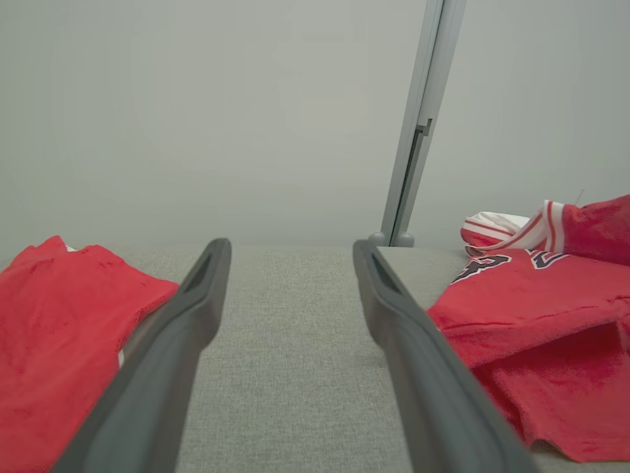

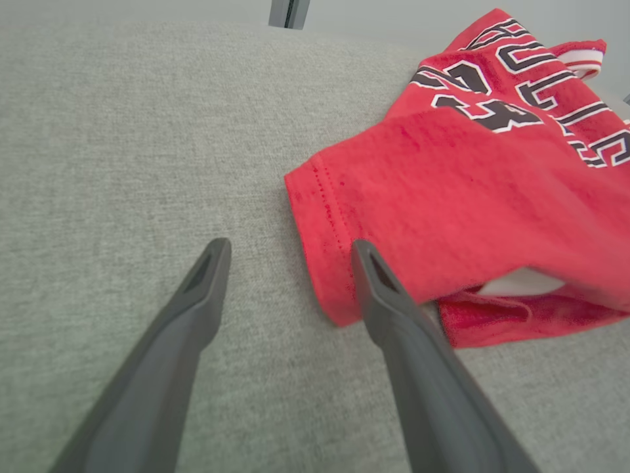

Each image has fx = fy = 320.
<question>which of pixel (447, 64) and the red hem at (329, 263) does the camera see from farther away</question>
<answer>pixel (447, 64)</answer>
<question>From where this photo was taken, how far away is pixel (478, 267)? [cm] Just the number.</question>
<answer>10.1</answer>
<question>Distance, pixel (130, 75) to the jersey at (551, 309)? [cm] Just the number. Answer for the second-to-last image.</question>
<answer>69.0</answer>
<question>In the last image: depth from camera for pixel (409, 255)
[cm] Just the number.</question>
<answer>10.8</answer>
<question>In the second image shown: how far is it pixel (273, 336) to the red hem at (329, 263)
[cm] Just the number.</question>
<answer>3.1</answer>
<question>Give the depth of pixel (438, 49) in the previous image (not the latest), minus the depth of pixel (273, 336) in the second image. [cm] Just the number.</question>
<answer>47.7</answer>
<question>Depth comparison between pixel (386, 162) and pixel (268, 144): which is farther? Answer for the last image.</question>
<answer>pixel (268, 144)</answer>
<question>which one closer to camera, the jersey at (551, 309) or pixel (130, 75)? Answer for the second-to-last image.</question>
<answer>jersey at (551, 309)</answer>
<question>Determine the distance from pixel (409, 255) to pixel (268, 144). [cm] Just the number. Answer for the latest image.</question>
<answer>8.8</answer>
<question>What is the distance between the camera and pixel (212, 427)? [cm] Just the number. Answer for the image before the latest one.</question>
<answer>20.3</answer>
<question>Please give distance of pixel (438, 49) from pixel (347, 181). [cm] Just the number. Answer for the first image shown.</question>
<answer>29.5</answer>
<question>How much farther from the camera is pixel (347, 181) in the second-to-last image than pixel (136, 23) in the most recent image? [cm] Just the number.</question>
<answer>48.2</answer>
